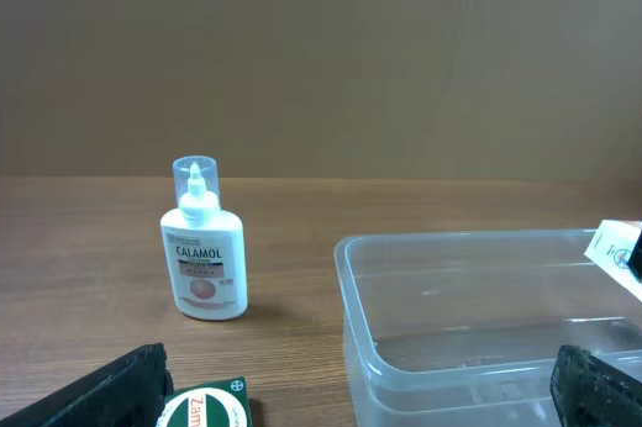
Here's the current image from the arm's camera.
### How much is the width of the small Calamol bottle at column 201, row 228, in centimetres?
6cm

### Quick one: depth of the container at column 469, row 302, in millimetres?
348mm

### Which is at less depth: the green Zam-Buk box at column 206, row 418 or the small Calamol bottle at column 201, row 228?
the green Zam-Buk box

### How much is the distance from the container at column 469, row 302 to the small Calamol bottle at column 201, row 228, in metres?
0.23m

